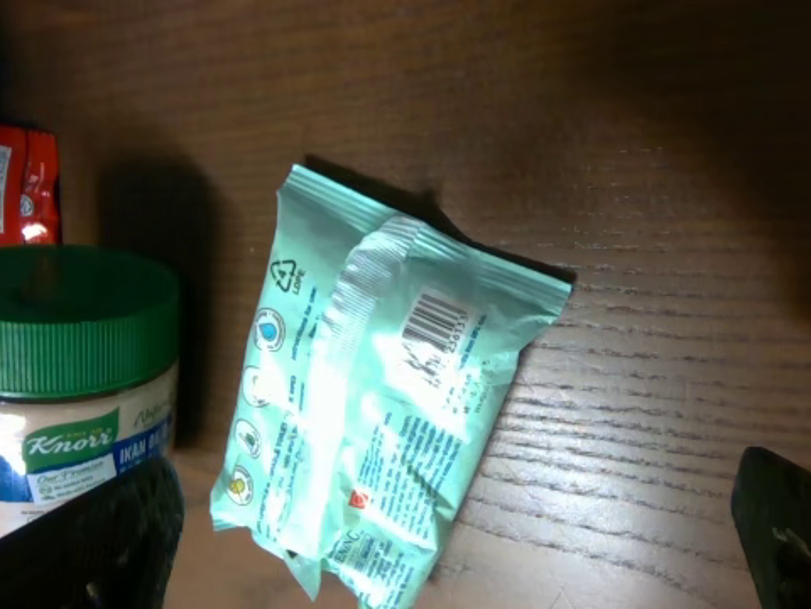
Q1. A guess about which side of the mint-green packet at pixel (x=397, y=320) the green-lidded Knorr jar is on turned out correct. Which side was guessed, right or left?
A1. Left

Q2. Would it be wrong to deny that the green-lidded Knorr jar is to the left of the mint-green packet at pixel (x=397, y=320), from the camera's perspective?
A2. Yes

